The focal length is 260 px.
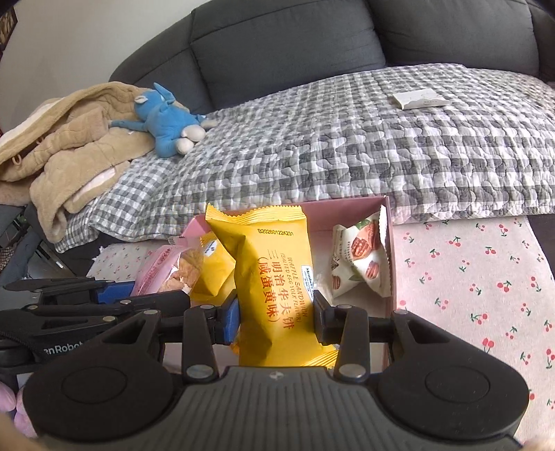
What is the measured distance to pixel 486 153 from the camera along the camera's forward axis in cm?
21.7

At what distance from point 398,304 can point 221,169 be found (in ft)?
1.04

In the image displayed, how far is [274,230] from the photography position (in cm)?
13.2

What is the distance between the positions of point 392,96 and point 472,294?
339 millimetres

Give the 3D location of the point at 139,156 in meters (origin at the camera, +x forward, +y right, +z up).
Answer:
(0.699, -0.422, 0.247)

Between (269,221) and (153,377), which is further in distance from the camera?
(269,221)

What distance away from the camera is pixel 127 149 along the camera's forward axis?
2.228 feet

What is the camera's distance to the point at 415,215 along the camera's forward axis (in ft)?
0.83

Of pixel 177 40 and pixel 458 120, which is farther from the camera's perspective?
pixel 177 40

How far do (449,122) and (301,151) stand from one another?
207 millimetres

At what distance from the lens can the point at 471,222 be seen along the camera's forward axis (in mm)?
233

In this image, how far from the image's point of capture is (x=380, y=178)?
0.27 metres

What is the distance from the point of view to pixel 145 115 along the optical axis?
67.3 cm

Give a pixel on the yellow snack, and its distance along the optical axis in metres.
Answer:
(274, 277), 0.119 metres

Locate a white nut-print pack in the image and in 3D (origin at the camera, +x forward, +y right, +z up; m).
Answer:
(361,256), at (0.204, 0.071, -0.017)

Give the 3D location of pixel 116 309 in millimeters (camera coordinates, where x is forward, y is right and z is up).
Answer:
(119, -87, -41)

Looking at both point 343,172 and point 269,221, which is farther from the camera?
point 343,172

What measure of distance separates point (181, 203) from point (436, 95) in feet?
1.49

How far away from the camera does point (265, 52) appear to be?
609mm
